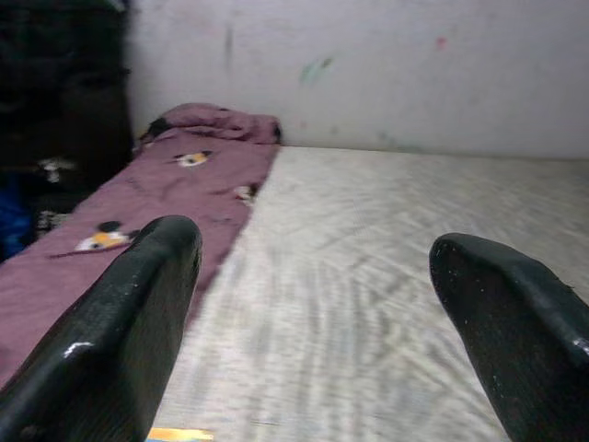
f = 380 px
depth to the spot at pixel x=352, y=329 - 0.593 m
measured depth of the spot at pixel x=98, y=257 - 0.713 m
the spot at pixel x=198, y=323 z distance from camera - 0.588 m
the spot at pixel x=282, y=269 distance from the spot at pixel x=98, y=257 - 0.352 m
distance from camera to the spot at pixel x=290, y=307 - 0.631 m
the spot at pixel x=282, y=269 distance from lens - 0.722 m
